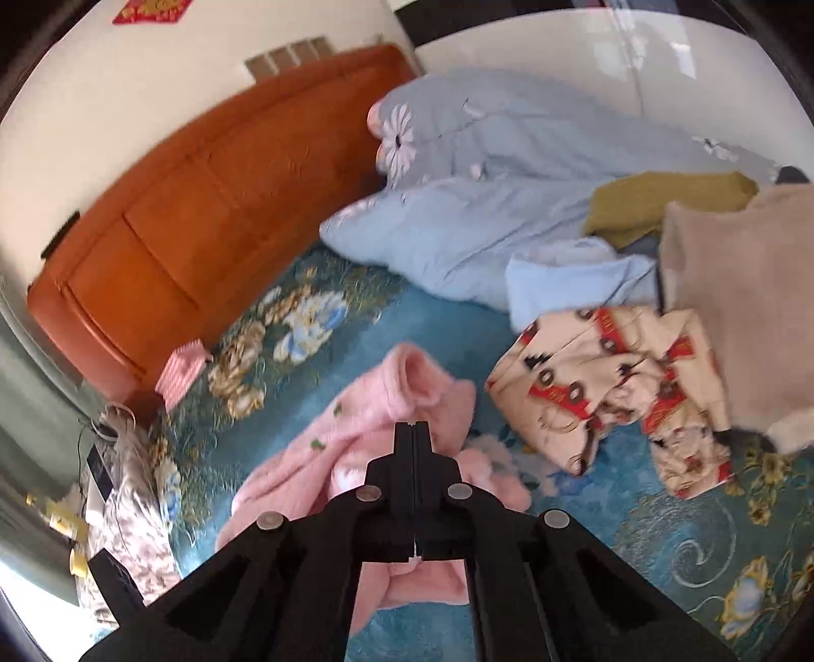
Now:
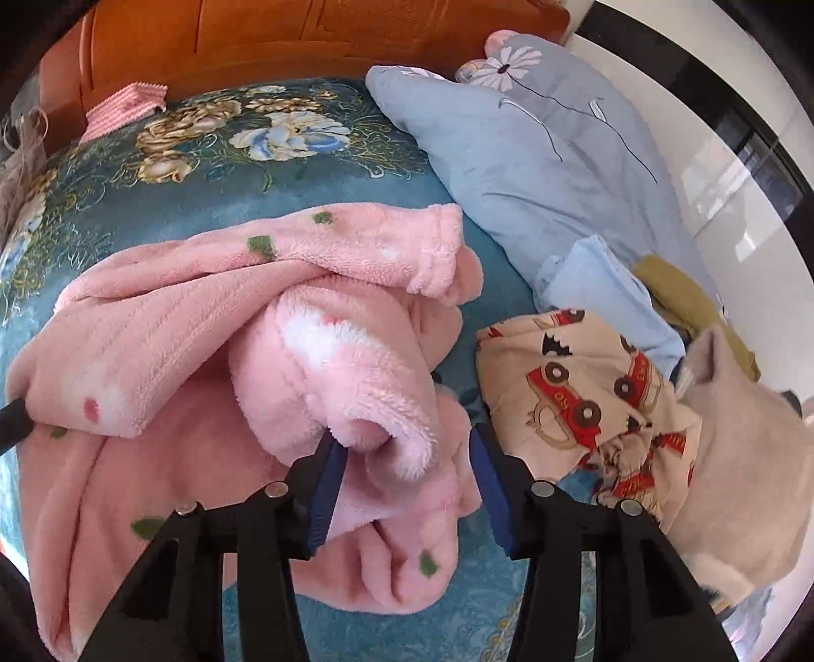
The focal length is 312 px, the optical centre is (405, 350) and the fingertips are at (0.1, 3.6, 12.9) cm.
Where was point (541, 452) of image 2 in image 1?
[557, 442]
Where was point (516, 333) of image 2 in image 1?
[502, 374]
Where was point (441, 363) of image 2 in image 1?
[473, 422]
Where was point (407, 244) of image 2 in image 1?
[375, 401]
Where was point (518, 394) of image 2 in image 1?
[528, 411]
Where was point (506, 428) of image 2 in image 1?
[532, 439]
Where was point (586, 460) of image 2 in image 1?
[600, 424]
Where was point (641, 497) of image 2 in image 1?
[670, 420]
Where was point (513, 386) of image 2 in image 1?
[522, 408]
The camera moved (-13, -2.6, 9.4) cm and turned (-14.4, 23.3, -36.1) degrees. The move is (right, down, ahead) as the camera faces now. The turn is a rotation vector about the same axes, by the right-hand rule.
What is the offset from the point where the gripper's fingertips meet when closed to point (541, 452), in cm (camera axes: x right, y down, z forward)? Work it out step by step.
Same point in image 1: (557, 442)
Lens distortion: large, but it has little effect on this depth
Corrected for the turn = (557, 442) rotated by (14.4, -23.3, 36.1) degrees = (374, 387)
Disparity in x = 374 − 541 = -167 px
Pixels from centre = 374 − 405 = -31 px
Depth = (focal length × move right − pixels from centre × move ahead) / disparity = (312 × (-13) − (-31) × 9.4) / (-167) = (-4056 − (-291.4)) / (-167) = -3764.6 / (-167) = 22.5 cm
Right of the camera ≈ 11.0 cm
Down from the camera ≈ 8.2 cm
Offset = (right, down, depth) − fingertips = (11.0, 8.2, 22.5) − (0.1, 3.6, 12.9) = (10.9, 4.6, 9.6) cm
Would the fingertips close on that exact spot? no
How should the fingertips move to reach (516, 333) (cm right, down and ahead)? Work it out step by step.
Same point in image 1: (502, 374)
Lens distortion: small
Corrected for the turn = (502, 374) rotated by (14.4, -23.3, 36.1) degrees = (372, 312)
Disparity in x = 372 − 516 = -144 px
Pixels from centre = 372 − 405 = -33 px
Depth = (focal length × move right − pixels from centre × move ahead) / disparity = (312 × (-13) − (-33) × 9.4) / (-144) = (-4056 − (-310.2)) / (-144) = -3745.8 / (-144) = 26.0 cm
Right of the camera ≈ 9.7 cm
Down from the camera ≈ -1.5 cm
Offset = (right, down, depth) − fingertips = (9.7, -1.5, 26.0) − (0.1, 3.6, 12.9) = (9.6, -5.1, 13.1) cm
Would the fingertips close on that exact spot? no
